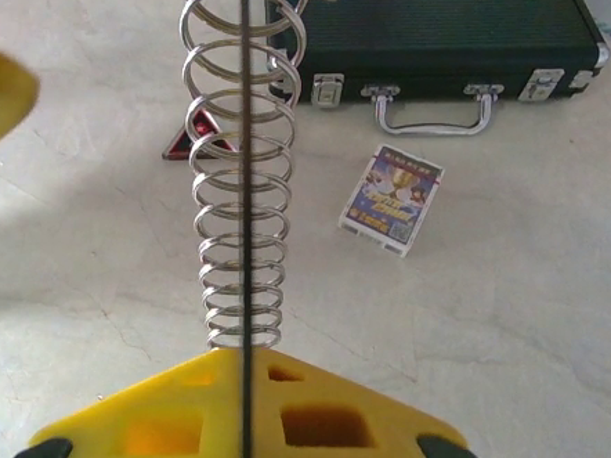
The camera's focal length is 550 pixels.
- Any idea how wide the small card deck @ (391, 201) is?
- 2.4 inches.
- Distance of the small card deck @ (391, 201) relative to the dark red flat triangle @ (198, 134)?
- 7.0 inches.
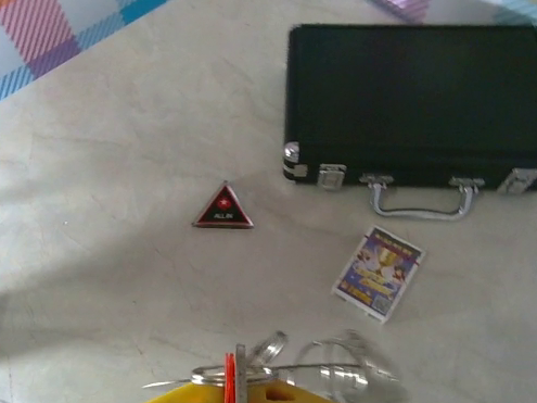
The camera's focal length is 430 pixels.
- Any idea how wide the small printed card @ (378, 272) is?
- 2.3 inches.
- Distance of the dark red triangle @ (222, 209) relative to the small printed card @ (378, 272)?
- 7.1 inches.
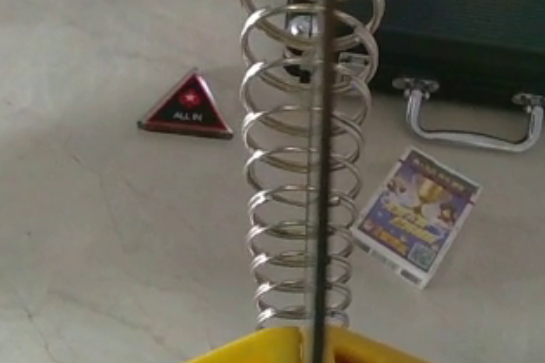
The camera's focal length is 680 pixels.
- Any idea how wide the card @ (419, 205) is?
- 2.3 inches.
